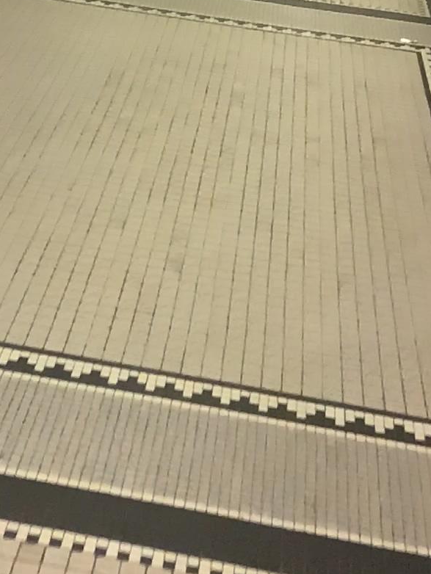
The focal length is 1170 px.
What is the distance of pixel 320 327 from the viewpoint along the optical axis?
2.80m

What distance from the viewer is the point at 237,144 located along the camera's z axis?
3.66m

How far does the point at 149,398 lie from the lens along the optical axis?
2459 mm

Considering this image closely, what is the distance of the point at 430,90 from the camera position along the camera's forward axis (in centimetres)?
439

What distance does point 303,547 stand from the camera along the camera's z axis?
2.13 m

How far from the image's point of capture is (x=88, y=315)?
106 inches

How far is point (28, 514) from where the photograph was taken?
210 centimetres

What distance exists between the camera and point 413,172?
3.68 metres

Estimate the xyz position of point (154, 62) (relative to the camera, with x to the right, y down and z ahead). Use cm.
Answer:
(-22, -82, 422)

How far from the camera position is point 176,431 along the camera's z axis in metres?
2.38
